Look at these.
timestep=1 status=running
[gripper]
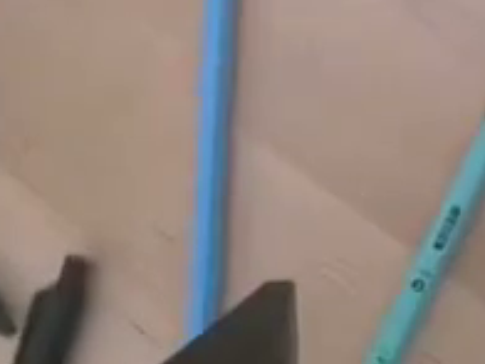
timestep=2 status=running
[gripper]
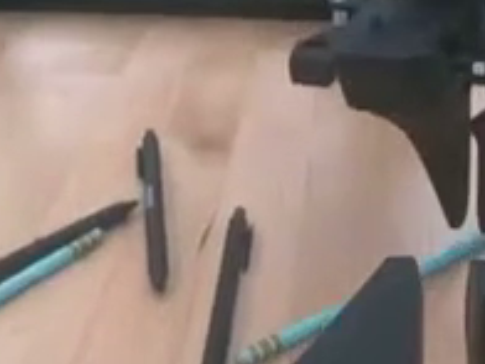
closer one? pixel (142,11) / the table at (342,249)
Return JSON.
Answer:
{"result": "table at (342,249)"}
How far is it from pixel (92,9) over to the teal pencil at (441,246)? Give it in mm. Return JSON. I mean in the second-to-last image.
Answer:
{"result_mm": 110}
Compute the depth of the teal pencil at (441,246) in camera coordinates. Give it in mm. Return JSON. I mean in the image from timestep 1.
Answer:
{"result_mm": 187}
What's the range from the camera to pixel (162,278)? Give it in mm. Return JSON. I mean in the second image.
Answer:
{"result_mm": 407}
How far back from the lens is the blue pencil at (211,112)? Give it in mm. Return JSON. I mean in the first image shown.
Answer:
{"result_mm": 204}
